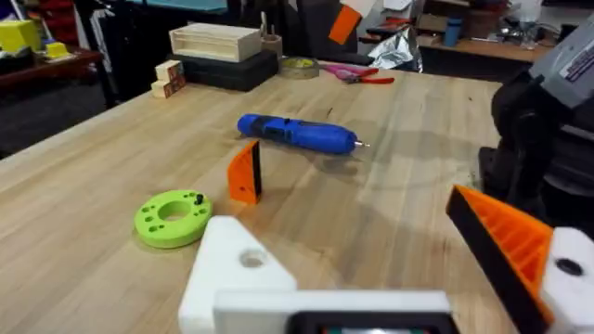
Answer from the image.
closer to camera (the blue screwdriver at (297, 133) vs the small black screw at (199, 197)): the small black screw
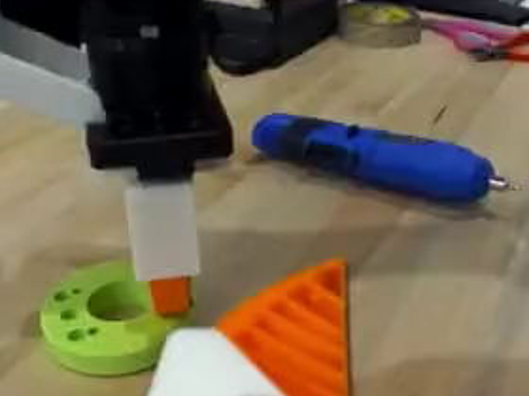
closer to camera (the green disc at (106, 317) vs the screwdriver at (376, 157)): the green disc
